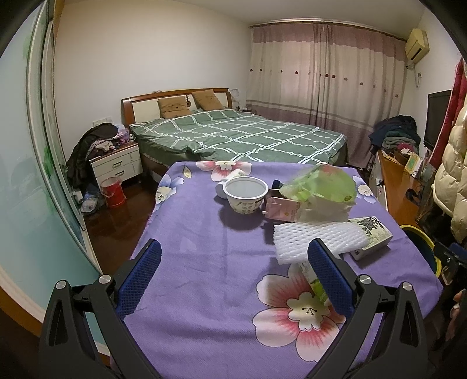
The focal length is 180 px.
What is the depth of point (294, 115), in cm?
292.8
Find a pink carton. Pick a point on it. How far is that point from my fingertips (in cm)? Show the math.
Where the fingertips would meet: pixel (231, 239), depth ≈ 13.1 cm
Pink carton: pixel (282, 208), depth ≈ 31.0 cm
Forward = object depth - fingertip depth = 31.0 - 13.1 = 17.9 cm
Right of the fingertips ≈ 9.0 cm
Down from the fingertips ≈ -0.5 cm
Straight-line distance = √(forward² + right² + down²) = √(17.9² + 9.0² + (-0.5)²) = 20.0 cm
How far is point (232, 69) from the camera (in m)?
2.802
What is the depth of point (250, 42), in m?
2.756
